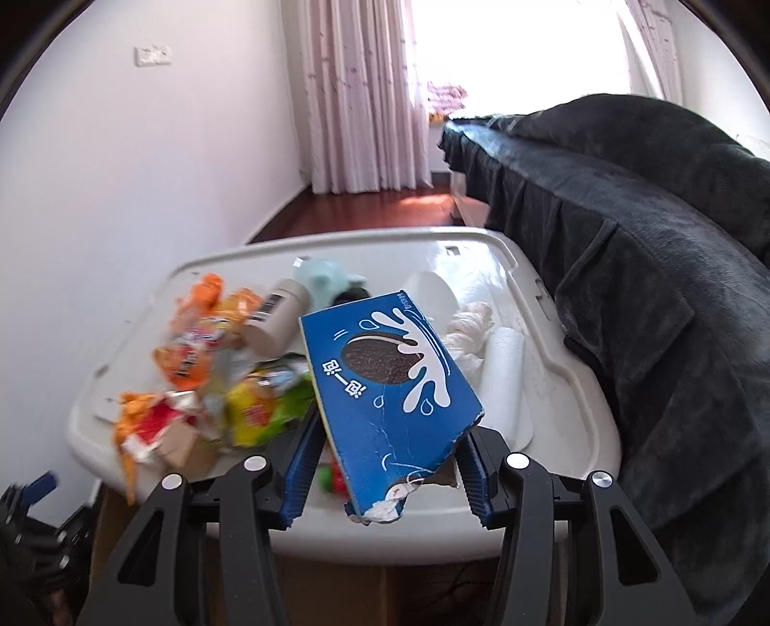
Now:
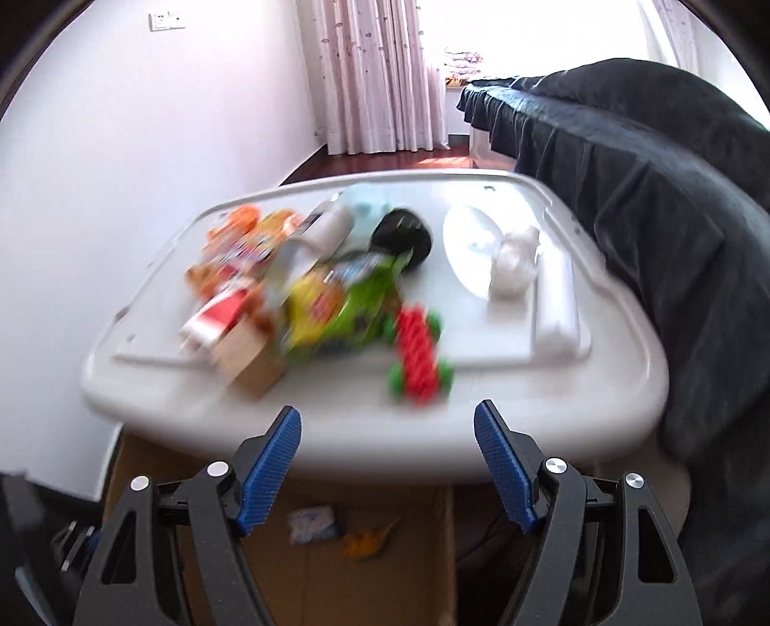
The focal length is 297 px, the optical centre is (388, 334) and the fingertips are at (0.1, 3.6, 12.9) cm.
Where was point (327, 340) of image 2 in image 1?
[261, 442]
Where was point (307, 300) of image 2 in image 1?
[244, 407]
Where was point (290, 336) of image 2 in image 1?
[231, 438]
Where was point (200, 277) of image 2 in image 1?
[163, 359]
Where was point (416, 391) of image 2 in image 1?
[346, 491]
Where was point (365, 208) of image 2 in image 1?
[323, 281]
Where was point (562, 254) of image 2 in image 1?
[513, 336]
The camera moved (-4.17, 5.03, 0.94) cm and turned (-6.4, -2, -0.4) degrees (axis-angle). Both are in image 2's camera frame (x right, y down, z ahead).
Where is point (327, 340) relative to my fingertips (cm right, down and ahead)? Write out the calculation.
Same point in image 1: (261, 442)
Lens distortion: too large to triangulate
Depth by eye ≈ 18.3 cm
Right of the camera = (x - centre x) * depth / focal length = (327 - 388) * 18.3 / 297 = -3.8 cm
Down from the camera = (y - centre y) * depth / focal length = (340 - 334) * 18.3 / 297 = 0.4 cm
Offset = (right, down, depth) - fingertips = (-3.8, 0.4, 18.3) - (0.1, 3.6, 12.9) = (-3.9, -3.2, 5.4) cm
If I closed now, would that point be between the fingertips? no
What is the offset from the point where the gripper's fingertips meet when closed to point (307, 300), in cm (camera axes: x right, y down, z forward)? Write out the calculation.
Same point in image 1: (244, 407)
Lens distortion: too large to triangulate
Depth by eye ≈ 18.4 cm
Right of the camera ≈ -5.2 cm
Down from the camera ≈ -2.2 cm
Offset = (right, down, depth) - fingertips = (-5.2, -2.2, 18.4) - (0.1, 3.6, 12.9) = (-5.3, -5.8, 5.5) cm
If I closed now, would that point be between the fingertips? no
